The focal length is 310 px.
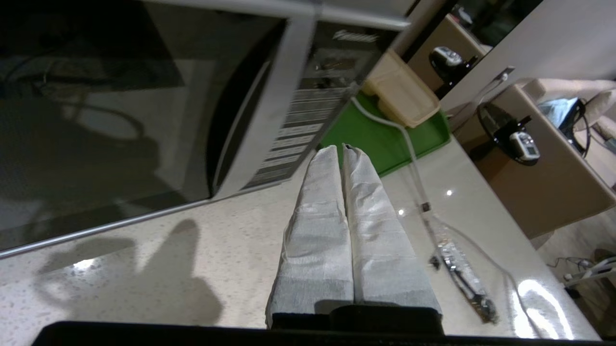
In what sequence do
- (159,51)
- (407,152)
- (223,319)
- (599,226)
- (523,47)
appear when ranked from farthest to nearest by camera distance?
(599,226) > (523,47) > (407,152) > (223,319) > (159,51)

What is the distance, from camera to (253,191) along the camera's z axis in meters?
0.419

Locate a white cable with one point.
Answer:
(414, 165)

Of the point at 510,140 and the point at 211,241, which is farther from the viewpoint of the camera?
the point at 510,140

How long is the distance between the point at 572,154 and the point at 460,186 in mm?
1155

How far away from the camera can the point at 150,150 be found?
0.235 meters

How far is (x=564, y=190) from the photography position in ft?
4.890

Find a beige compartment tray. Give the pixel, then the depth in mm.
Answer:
[399, 91], 651 mm

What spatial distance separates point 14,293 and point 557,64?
196.9cm

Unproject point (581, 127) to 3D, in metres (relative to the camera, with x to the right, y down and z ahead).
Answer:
(1.618, -0.278, 1.823)

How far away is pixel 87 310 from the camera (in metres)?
0.280

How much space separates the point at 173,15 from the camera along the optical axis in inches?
5.73

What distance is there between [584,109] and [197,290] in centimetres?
237.8

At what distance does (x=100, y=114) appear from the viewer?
18.1 centimetres

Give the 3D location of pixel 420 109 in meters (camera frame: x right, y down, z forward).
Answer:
(0.236, -0.138, 0.659)

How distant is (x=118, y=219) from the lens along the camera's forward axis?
31.4 cm

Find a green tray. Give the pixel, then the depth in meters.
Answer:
[385, 135], 0.624 meters

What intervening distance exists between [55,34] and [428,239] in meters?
0.556

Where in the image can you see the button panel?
[308, 120]

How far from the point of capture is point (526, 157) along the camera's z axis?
1380mm

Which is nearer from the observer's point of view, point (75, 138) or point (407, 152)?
point (75, 138)
